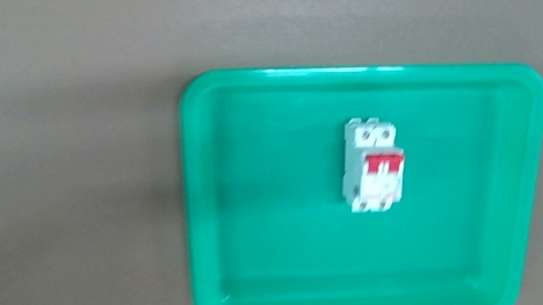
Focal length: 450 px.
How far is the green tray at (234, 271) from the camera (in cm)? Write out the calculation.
Physical span ≈ 33.9 cm
Edges: (186, 204), (534, 194)
Span in pixels = √((534 − 186)² + (204 − 194)²) = 348 px
Depth = focal length × physical span ÷ span in pixels = 450 × 33.9 ÷ 348 = 43.8 cm
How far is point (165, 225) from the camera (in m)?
0.451
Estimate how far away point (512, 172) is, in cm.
44.2
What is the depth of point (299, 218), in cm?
45.7
